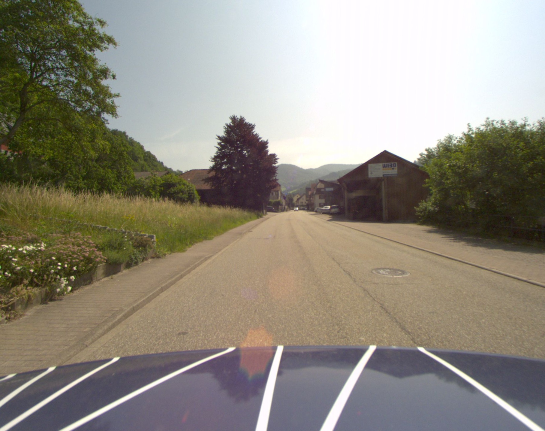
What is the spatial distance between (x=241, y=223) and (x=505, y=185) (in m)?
17.2

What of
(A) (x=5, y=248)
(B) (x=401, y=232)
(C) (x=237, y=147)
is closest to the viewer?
(A) (x=5, y=248)

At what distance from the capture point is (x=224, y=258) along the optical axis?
9.29 metres

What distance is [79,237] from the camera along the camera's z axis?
24.2ft

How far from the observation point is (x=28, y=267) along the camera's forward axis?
15.3ft

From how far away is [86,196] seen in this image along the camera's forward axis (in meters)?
20.3

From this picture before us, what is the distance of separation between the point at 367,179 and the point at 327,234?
17571 mm

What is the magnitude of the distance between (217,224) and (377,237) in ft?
28.8

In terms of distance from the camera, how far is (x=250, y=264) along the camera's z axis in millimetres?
8115

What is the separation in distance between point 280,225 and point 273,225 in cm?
129

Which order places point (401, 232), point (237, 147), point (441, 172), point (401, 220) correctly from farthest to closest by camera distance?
1. point (237, 147)
2. point (401, 220)
3. point (441, 172)
4. point (401, 232)

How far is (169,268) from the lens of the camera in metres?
7.42

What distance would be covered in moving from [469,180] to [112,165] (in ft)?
88.9

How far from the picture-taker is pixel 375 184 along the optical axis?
36.3 m

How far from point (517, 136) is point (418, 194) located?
17.2 m

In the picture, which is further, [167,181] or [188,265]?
[167,181]

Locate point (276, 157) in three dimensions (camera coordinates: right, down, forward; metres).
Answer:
(0.62, -8.35, 39.50)

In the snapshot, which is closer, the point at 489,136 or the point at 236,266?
the point at 236,266

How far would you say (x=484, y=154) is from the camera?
1324 centimetres

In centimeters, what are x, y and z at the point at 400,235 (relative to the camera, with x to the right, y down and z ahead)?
(714, 111, 1499)

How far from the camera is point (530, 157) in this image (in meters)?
11.4

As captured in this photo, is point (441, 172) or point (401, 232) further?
point (441, 172)

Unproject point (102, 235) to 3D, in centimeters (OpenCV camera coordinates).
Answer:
(-494, 57, 816)
